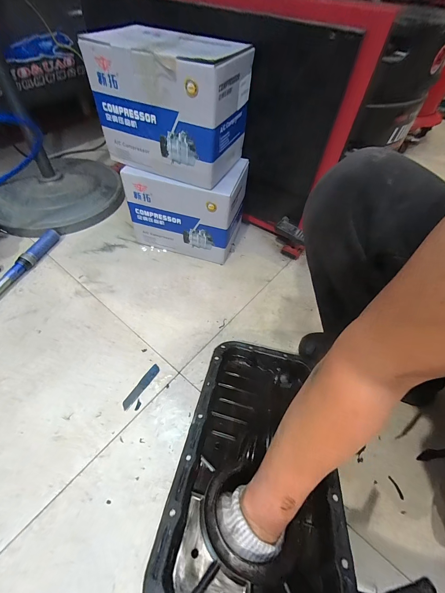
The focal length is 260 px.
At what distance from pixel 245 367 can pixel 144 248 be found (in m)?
0.468

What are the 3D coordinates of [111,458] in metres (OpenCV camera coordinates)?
(-0.191, 0.279, 0.452)

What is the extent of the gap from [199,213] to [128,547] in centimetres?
63.1

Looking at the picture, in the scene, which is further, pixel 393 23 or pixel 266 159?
pixel 266 159

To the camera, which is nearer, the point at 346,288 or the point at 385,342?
the point at 385,342

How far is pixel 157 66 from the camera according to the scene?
0.449 metres

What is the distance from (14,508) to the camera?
1.337ft

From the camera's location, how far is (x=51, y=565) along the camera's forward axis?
0.370 m

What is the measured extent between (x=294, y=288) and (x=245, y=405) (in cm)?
37.1

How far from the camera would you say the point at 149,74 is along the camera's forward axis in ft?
1.531

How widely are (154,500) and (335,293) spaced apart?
429 mm

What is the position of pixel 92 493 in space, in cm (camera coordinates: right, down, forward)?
(-20.9, 31.7, 42.2)

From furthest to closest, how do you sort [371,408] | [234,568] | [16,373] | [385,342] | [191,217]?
1. [191,217]
2. [16,373]
3. [234,568]
4. [371,408]
5. [385,342]

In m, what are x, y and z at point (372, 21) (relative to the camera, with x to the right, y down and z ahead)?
(0.246, -0.448, 0.429)

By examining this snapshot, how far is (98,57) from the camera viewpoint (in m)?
0.477

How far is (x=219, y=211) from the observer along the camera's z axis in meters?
0.622

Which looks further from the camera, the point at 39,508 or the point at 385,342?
the point at 39,508

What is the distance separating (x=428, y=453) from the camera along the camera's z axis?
0.405 m

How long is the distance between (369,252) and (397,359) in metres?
0.134

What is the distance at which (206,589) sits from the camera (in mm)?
270

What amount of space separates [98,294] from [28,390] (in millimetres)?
251

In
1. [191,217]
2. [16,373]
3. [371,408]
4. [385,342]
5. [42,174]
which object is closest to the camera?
[385,342]

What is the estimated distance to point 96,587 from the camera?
1.182ft
